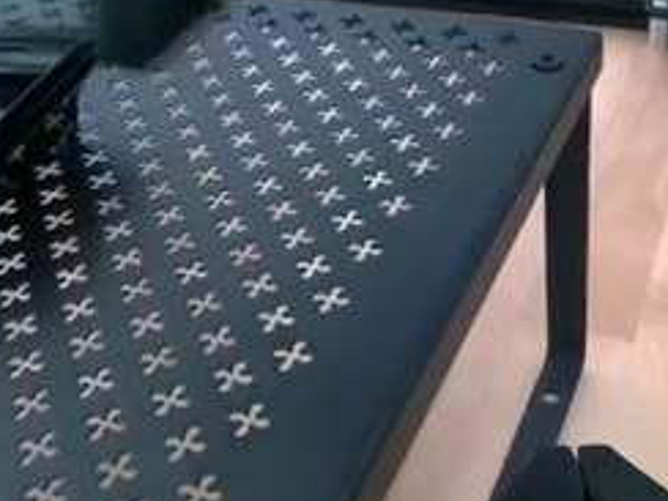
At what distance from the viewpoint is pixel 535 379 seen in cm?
33.0

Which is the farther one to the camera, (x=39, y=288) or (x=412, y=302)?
(x=39, y=288)

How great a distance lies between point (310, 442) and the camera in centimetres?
15.0

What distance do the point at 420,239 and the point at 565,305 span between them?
0.14m

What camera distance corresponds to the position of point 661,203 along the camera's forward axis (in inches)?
15.79

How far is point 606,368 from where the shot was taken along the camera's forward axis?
12.96 inches

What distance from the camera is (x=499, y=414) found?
0.32m

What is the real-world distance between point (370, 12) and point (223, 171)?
0.280 feet

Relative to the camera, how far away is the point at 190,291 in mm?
188

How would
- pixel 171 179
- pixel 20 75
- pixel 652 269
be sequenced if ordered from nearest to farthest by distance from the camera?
pixel 171 179 → pixel 20 75 → pixel 652 269

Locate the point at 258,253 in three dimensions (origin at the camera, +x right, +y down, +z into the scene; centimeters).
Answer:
(-1.5, 0.1, 19.4)

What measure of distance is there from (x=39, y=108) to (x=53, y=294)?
0.05 m

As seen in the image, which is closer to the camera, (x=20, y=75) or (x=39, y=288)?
(x=39, y=288)

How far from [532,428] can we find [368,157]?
143mm

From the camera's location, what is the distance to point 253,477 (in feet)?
0.48

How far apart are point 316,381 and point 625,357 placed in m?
0.21

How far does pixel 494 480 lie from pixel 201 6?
0.20 metres

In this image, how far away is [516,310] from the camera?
36.3 cm

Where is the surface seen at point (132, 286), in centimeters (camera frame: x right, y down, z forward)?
(-4.0, 0.8, 19.2)

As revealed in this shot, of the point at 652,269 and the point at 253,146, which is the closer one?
the point at 253,146

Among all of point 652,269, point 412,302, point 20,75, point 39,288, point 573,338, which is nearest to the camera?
point 412,302

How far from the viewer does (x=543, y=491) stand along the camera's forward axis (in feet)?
0.28

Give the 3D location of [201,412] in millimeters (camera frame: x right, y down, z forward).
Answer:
(-23, 29, 160)
